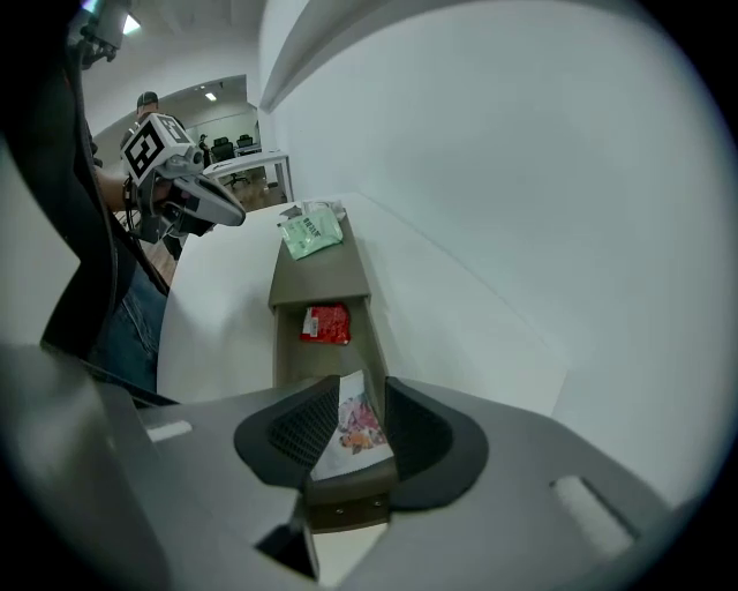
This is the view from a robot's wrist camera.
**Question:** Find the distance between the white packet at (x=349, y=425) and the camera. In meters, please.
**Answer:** around 0.149 meters

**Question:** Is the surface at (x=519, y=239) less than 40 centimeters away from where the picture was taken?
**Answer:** yes

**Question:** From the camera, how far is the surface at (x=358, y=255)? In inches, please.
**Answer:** around 9.6 inches

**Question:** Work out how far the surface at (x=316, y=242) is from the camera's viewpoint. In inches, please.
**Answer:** around 9.7 inches

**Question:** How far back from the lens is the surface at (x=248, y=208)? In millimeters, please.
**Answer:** around 2218 millimeters

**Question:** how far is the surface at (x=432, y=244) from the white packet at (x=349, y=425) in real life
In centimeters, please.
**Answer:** around 40.4 centimeters

